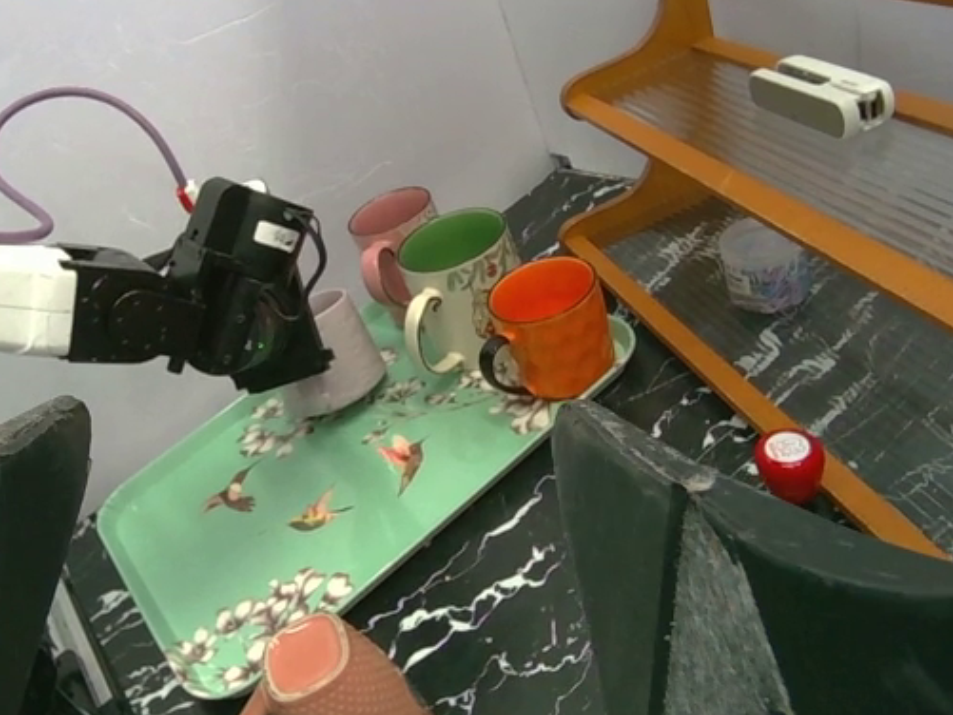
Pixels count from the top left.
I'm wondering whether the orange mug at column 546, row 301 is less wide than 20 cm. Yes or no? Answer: Yes.
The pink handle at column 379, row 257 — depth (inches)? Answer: Around 29.5 in.
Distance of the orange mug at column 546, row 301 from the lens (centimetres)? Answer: Around 66.5 cm.
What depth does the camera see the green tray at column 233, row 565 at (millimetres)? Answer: Around 661 mm.
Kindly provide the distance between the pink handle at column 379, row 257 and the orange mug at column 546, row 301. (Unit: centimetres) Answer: Around 16.3 cm.
